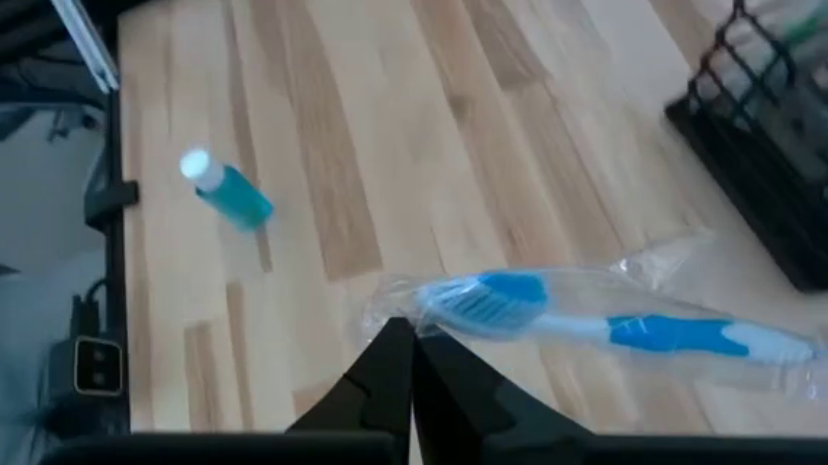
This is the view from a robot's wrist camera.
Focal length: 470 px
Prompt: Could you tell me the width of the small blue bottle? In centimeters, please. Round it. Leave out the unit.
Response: 3

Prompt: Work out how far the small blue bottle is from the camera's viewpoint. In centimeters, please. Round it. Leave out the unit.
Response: 35

